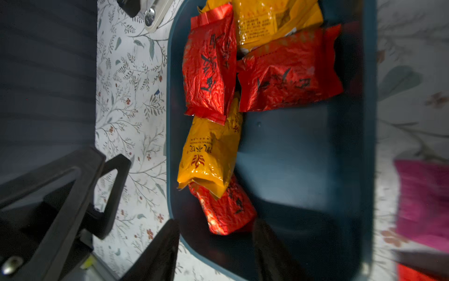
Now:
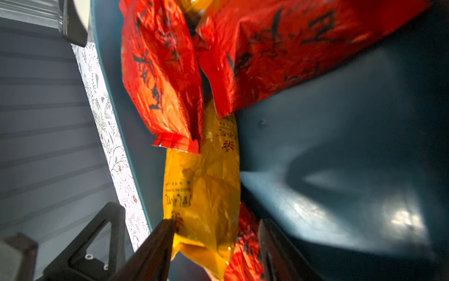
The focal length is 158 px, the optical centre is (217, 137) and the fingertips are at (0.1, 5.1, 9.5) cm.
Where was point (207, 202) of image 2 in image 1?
[221, 154]
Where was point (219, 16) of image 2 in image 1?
[259, 59]
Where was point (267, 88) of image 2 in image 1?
[271, 104]
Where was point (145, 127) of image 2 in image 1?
[184, 100]
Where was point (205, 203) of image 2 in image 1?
[219, 154]
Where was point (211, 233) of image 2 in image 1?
[221, 171]
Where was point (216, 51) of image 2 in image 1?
[251, 74]
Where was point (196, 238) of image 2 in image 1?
[209, 174]
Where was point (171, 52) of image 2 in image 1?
[225, 61]
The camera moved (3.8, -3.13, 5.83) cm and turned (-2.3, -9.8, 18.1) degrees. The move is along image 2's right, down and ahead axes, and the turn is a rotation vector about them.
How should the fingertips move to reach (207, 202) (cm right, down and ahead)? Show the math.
Match in image 1: (221, 154)
Lens distortion: small
With the camera's turn undone = (221, 154) rotated by (2.3, 9.8, -18.1) degrees = (252, 142)
Shift in y = 142 - 202 = -60 px
Pixels from centre = 142 - 137 = 5 px
Depth = (focal length · move down - pixels from centre · move ahead) / shift = (158 · (-3.13) - 5 · 5.83) / (-60) = (-494.54 - 29.15) / (-60) = -523.69 / (-60) = 8.7 cm
Right of the camera ≈ -0.5 cm
Down from the camera ≈ 3.4 cm
From the fingertips = (right, down, depth) - fingertips = (-0.5, 3.4, 8.7) - (0.1, 5.1, 9.5) = (-0.6, -1.7, -0.8) cm
Is that point where the fingertips would close? no
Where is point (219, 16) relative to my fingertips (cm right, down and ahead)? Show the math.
Match in image 1: (259, 59)
Lens distortion: small
With the camera's turn undone = (259, 59) rotated by (2.3, 9.8, -18.1) degrees = (260, 33)
Shift in x = 260 - 219 = 41 px
Pixels from centre = 260 - 217 = 43 px
Depth = (focal length · move right - pixels from centre · move ahead) / shift = (158 · 3.8 - 43 · 5.83) / 41 = (600.4 - 250.69) / 41 = 349.71 / 41 = 8.5 cm
Right of the camera ≈ 0.1 cm
Down from the camera ≈ -6.1 cm
From the fingertips = (right, down, depth) - fingertips = (0.1, -6.1, 8.5) - (0.1, 5.1, 9.5) = (0.0, -11.2, -1.0) cm
Is that point where the fingertips would close? no
